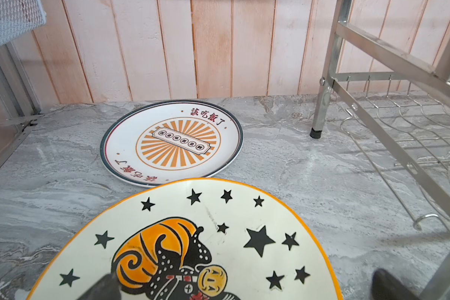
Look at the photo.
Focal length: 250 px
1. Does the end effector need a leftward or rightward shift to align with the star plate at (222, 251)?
Left
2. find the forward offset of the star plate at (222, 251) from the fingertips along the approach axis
97 mm
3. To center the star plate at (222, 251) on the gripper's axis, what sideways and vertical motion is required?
Left by 18 mm; down by 93 mm
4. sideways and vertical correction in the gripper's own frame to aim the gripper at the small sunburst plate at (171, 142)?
Left by 95 mm; down by 68 mm
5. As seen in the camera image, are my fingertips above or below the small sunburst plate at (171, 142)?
Below
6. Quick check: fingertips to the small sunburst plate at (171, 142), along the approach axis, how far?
246 mm
